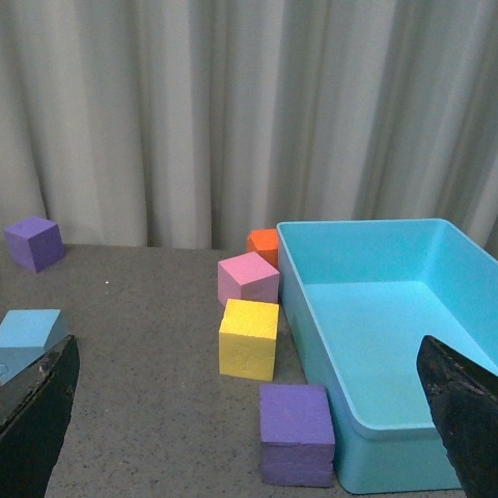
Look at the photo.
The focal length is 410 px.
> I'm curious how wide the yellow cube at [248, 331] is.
Something like 2.3 in.
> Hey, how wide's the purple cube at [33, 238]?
Approximately 3.3 in.
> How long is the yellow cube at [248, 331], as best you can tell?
I'd put the yellow cube at [248, 331] at 3.3 in.
